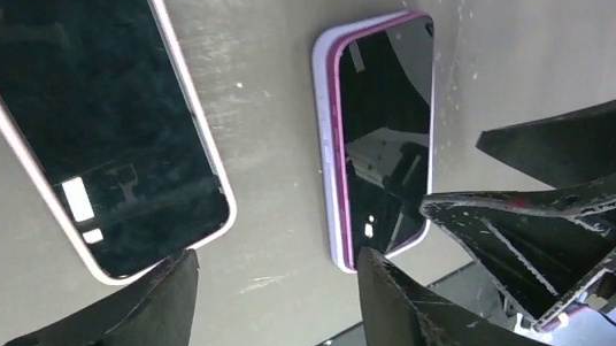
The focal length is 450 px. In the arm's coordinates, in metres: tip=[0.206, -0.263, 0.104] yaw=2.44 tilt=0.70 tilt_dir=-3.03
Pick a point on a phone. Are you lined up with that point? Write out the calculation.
Phone: at (51, 17)
Where the gripper would land, going straight down: (192, 189)
Error right in the image ≈ -0.049 m
Error up in the image ≈ 0.076 m
Image right, in the arm's axes = (cos(yaw), sin(yaw)) = (cos(2.44), sin(2.44)) = (-0.764, 0.645)
Image up, in the arm's axes = (-sin(yaw), cos(yaw)) = (-0.645, -0.764)
Move = error right * image right + error up * image up = -0.049 * (-0.764, 0.645) + 0.076 * (-0.645, -0.764) = (-0.012, -0.090) m
New position = tip + move = (0.206, -0.263) + (-0.012, -0.090) = (0.194, -0.353) m
Distance to move = sqrt((-0.012)^2 + (-0.090)^2) = 0.091 m
Lined up (within 0.02 m)? 0.091 >= 0.02, so no
